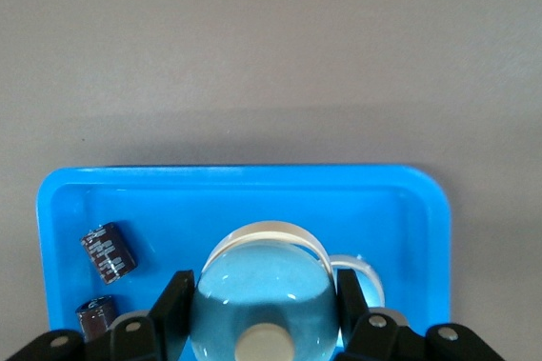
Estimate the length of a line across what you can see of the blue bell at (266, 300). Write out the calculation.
Real size ≈ 5.3 cm
Endpoints: (193, 295), (337, 306)
Size in the image = √((337 - 193)² + (306 - 295)²) = 144 px
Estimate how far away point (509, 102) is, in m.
0.26
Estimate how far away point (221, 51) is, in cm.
29.6
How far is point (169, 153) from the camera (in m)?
0.32
